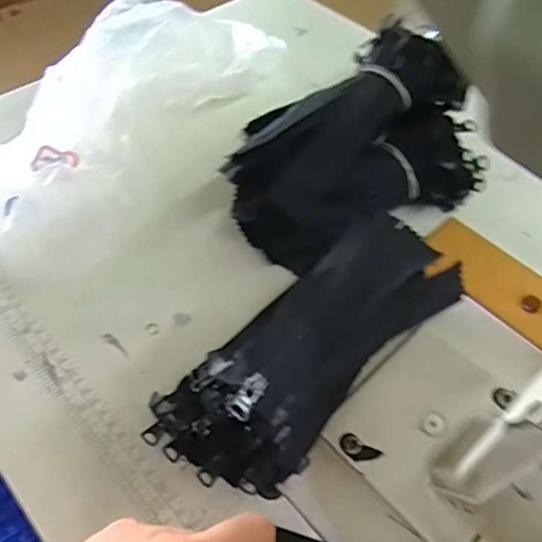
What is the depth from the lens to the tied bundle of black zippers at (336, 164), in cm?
43.5
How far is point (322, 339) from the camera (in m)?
0.314
